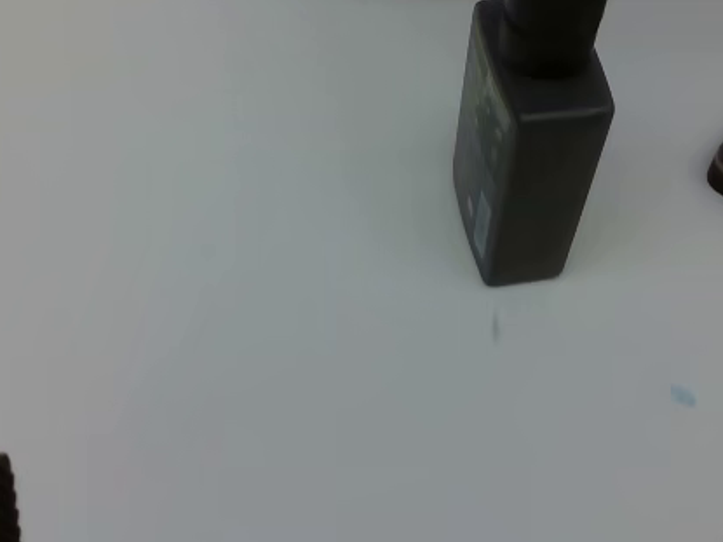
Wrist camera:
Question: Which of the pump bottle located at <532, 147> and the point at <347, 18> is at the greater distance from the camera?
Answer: point at <347, 18>

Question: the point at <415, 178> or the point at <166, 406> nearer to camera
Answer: point at <166, 406>

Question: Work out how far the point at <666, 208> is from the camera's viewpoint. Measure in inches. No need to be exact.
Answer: 17

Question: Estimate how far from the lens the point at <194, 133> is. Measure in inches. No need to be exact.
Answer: 18

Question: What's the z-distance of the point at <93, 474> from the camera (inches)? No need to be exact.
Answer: 15

